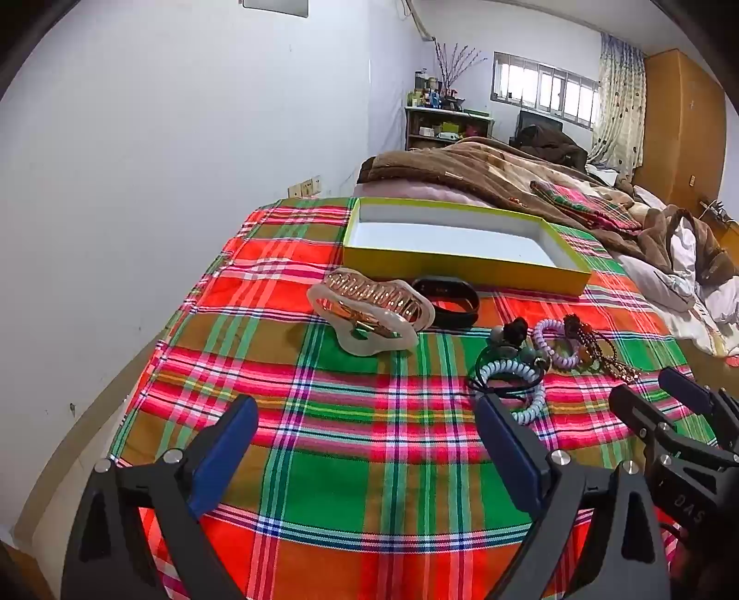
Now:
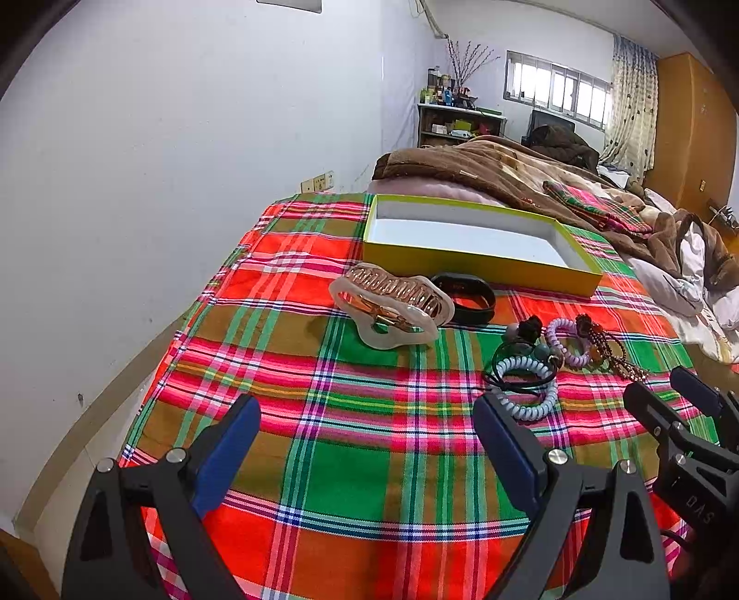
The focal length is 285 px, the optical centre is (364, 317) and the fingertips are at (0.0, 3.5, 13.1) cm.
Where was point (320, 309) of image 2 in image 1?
[299, 316]
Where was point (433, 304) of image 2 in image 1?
[412, 308]
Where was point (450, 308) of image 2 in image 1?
[430, 312]
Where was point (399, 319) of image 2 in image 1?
[379, 324]
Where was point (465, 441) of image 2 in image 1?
[448, 449]
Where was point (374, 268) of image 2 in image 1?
[352, 273]
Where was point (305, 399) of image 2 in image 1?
[283, 408]
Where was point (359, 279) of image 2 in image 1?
[336, 284]
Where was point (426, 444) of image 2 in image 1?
[406, 453]
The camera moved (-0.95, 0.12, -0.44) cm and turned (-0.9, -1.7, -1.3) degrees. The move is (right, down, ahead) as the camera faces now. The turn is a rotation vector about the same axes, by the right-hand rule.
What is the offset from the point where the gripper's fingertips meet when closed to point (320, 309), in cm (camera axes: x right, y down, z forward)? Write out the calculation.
Match in image 1: (299, 316)
Lens distortion: small
With the camera's turn undone = (299, 316) rotated by (0.9, 1.7, 1.3) degrees = (308, 310)
Disparity in x = 308 - 320 = -12 px
Pixels from centre = 308 - 364 = -56 px
Depth = (focal length * move right - pixels from centre * move ahead) / disparity = (285 * (-0.95) - (-56) * (-0.44)) / (-12) = (-270.75 - 24.64) / (-12) = -295.39 / (-12) = 24.6 cm
Right of the camera = (x - centre x) * depth / focal length = (320 - 364) * 24.6 / 285 = -3.8 cm
Down from the camera = (y - centre y) * depth / focal length = (309 - 317) * 24.6 / 285 = -0.7 cm
Offset = (right, down, depth) - fingertips = (-3.8, -0.7, 24.6) - (0.0, 3.5, 13.1) = (-3.8, -4.2, 11.5) cm
Would the fingertips close on that exact spot? no
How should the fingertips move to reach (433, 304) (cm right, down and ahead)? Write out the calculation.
Match in image 1: (412, 308)
Lens distortion: too large to triangulate
Depth by eye ~ 18.9 cm
Right of the camera = (x - centre x) * depth / focal length = (433 - 364) * 18.9 / 285 = 4.6 cm
Down from the camera = (y - centre y) * depth / focal length = (304 - 317) * 18.9 / 285 = -0.9 cm
Offset = (right, down, depth) - fingertips = (4.6, -0.9, 18.9) - (0.0, 3.5, 13.1) = (4.6, -4.4, 5.8) cm
Would the fingertips close on that exact spot? no
